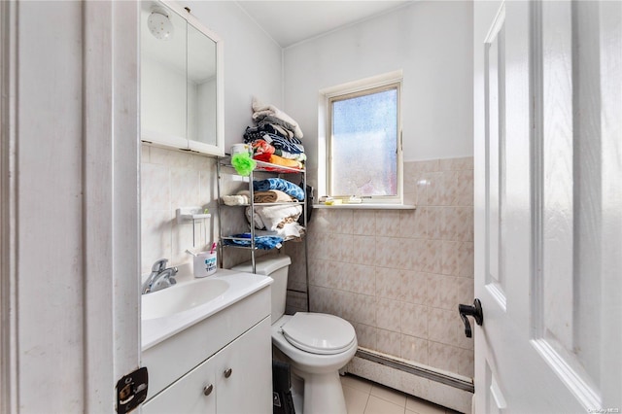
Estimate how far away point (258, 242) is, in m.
1.281
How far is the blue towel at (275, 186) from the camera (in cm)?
141.9
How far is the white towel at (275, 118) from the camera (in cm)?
149.9
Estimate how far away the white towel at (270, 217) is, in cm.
136.6
